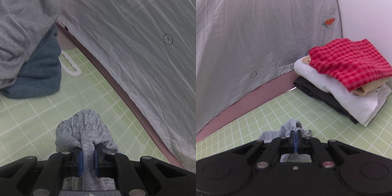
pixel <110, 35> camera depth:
47.4 centimetres
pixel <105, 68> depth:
50.7 centimetres
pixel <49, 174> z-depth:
7.1 centimetres
